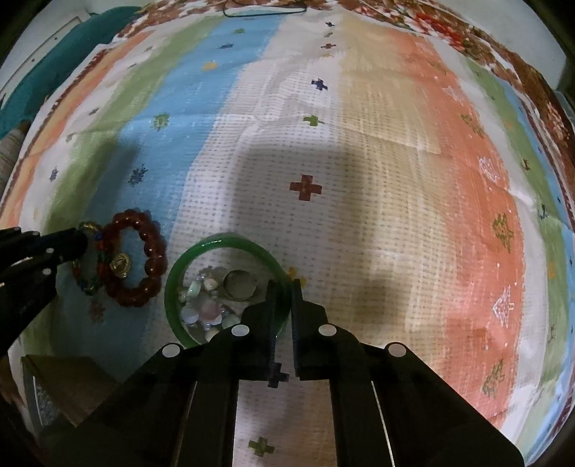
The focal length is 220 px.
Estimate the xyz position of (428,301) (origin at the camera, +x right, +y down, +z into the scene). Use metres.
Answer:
(0.089, 0.043, 0.116)

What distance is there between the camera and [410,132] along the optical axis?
6.20 inches

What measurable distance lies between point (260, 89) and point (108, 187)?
166 millimetres

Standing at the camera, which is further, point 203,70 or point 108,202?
point 203,70

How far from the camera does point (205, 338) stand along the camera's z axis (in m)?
0.108

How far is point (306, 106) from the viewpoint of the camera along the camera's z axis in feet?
0.537

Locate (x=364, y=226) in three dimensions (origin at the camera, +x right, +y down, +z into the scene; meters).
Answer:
(0.047, -0.004, 0.131)

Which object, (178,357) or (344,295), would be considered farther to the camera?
(344,295)

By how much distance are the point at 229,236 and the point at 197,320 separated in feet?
0.172

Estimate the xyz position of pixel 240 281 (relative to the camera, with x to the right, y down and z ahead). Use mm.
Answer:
(-26, 27, 122)

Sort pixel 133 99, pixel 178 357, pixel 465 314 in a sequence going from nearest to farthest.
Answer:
pixel 178 357 → pixel 465 314 → pixel 133 99

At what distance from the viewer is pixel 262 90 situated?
0.172 meters

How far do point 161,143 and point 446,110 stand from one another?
0.975 ft

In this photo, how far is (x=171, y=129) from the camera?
0.164 meters

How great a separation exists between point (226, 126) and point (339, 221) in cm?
11.6

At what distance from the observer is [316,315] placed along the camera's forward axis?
8.9cm

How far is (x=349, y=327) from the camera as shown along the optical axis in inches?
4.45

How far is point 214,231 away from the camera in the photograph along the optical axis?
0.433 feet

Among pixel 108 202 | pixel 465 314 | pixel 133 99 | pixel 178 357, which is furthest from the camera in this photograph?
pixel 133 99

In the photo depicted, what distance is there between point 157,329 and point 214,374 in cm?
8.8

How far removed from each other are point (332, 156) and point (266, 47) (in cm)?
20.5

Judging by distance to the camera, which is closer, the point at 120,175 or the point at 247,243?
the point at 247,243

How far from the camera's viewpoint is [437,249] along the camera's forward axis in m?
0.126
